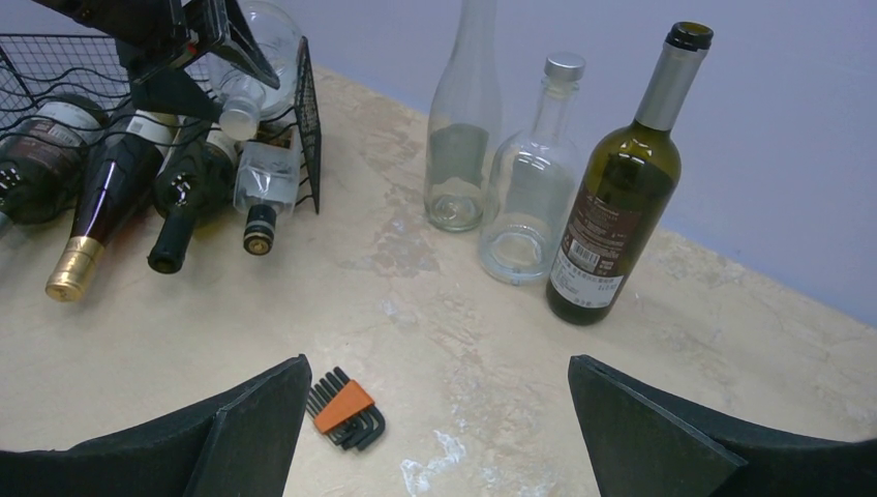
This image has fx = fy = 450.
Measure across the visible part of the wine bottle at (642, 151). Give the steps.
True span ≈ 28.7 cm
Edges: (560, 317), (705, 26)
Span in the image = sqrt((705 - 560)^2 + (317 - 26)^2) = 325 px
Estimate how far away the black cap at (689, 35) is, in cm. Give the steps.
True span ≈ 2.6 cm
Edges: (670, 31), (710, 41)
Span in the image = sqrt((710 - 670)^2 + (41 - 31)^2) = 41 px
Depth = focal length * true span / span in the image = 450 * 2.6 / 41 = 28.5 cm
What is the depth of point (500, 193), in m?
0.462
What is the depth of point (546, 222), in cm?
46.3
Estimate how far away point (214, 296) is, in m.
0.473
